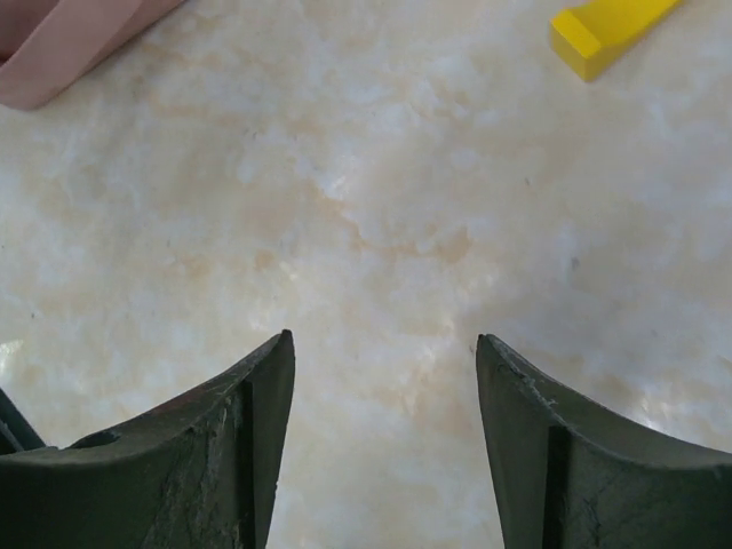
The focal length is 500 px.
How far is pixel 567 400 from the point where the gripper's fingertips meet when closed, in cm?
6.5

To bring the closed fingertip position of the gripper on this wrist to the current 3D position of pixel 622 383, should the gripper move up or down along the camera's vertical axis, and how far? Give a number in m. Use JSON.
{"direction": "down", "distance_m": 0.027}

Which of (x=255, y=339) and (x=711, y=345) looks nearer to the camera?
(x=711, y=345)

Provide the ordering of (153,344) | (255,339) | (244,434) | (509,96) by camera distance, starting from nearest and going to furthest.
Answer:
1. (244,434)
2. (509,96)
3. (255,339)
4. (153,344)

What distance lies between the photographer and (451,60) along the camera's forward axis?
248 mm

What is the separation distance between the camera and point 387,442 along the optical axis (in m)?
0.256

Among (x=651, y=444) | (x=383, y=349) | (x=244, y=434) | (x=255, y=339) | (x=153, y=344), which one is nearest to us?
(x=651, y=444)

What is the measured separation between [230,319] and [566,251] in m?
0.192

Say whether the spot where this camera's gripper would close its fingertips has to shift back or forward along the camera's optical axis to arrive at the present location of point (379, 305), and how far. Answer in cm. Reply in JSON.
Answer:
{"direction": "forward", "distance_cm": 11.1}

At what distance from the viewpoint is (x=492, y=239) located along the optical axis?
0.777 feet

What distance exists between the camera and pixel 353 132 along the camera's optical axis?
269 millimetres

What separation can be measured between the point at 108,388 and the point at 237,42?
0.238 meters

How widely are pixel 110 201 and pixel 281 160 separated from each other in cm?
13.6

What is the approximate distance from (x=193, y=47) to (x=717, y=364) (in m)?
0.335

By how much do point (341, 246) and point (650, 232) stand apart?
0.151 meters

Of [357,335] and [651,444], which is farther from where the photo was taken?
[357,335]

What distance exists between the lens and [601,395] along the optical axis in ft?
0.703

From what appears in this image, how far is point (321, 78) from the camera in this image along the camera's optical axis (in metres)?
0.278

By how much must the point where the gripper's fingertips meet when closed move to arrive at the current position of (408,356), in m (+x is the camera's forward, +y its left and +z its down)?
(0.104, -0.016, 0.020)

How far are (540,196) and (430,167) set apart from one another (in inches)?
2.24

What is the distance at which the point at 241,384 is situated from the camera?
102mm

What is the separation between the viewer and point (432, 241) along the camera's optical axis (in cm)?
24.9

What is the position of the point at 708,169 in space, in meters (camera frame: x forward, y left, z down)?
(0.200, -0.146, -0.045)

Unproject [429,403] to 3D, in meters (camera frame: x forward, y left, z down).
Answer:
(0.247, -0.032, 0.065)

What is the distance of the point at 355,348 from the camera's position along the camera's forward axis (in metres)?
0.265

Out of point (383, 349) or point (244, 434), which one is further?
point (383, 349)

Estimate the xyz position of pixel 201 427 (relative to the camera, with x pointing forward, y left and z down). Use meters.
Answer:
(0.082, 0.027, 0.025)
